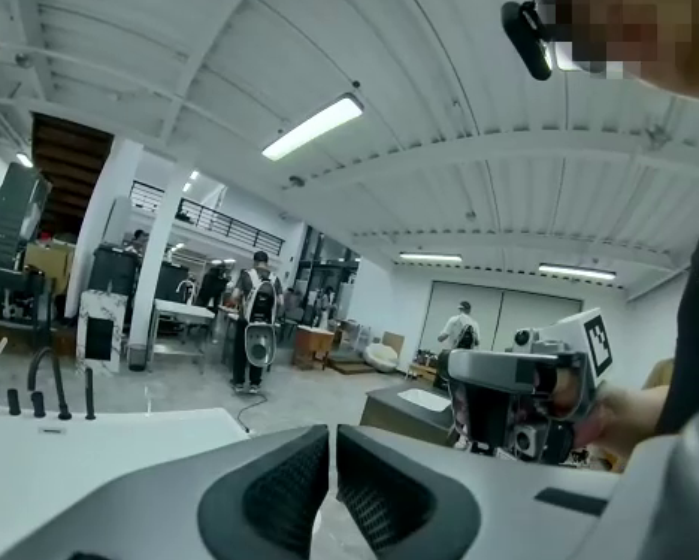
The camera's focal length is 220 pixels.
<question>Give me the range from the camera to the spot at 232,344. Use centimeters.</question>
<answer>Maybe 293.4 cm.</answer>
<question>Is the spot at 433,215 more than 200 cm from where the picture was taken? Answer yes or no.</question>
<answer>Yes.</answer>
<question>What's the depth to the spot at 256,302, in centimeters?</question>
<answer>It's roughly 257.3 cm from the lens.</answer>
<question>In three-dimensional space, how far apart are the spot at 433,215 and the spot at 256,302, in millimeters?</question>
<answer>2808 mm</answer>
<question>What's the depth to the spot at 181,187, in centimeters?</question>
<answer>Approximately 235.9 cm.</answer>
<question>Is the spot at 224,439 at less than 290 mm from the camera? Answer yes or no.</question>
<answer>No.</answer>
